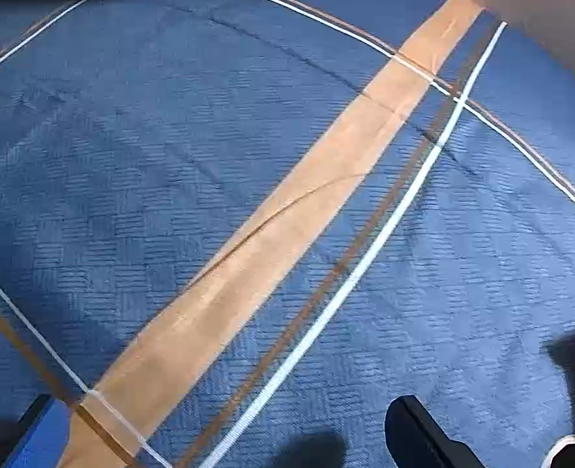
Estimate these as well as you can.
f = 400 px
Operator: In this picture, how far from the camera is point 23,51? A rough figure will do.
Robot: roughly 186 mm
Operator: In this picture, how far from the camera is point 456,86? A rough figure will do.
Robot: roughly 205 mm
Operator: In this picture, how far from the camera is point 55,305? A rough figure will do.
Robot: roughly 133 mm
